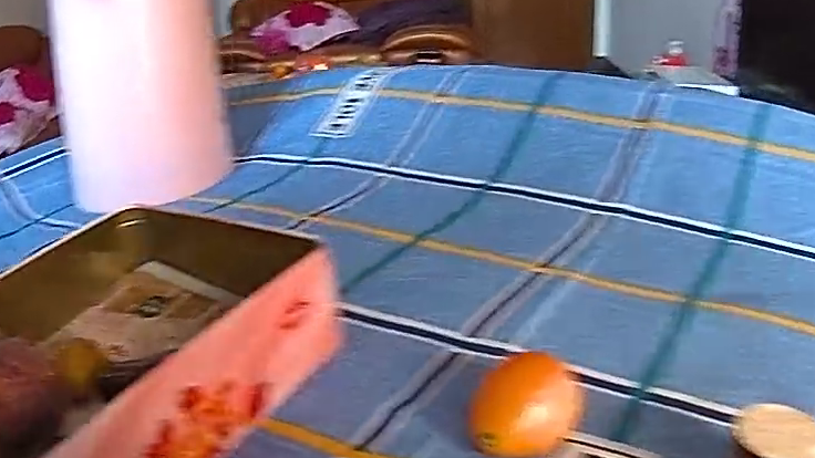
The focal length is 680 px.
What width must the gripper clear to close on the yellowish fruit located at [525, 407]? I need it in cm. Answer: 4.1 centimeters.
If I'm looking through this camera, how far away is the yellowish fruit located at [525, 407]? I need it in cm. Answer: 22.3 centimeters.
